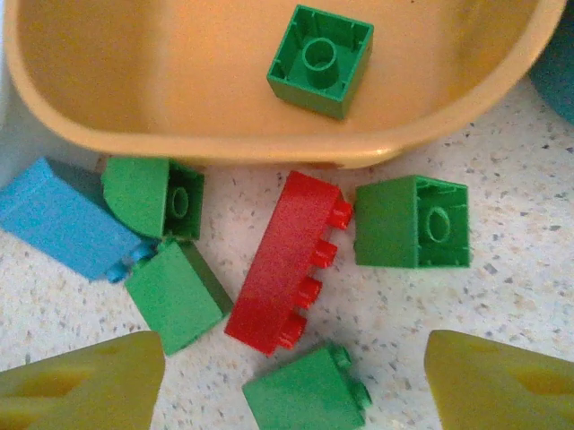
Q: Versus the orange-yellow container located at <126, 76>, is the green lego located at <317, 67> further right or further left in the image?
A: Right
Q: Across the image, toward the red lego located at <280, 286>, which way does the orange-yellow container located at <126, 76> need to go? Left or right?
A: Right
Q: Is the red lego located at <280, 286> too wide to be grasped by fingers that can open only to 4.4 cm?
A: No
Q: To head to the orange-yellow container located at <126, 76>, should the red lego located at <280, 286> move down or up in the image?
A: Up
Q: which way does the green lego located at <317, 67> move in the image to get to the red lego located at <280, 286>, up or down?
A: Down
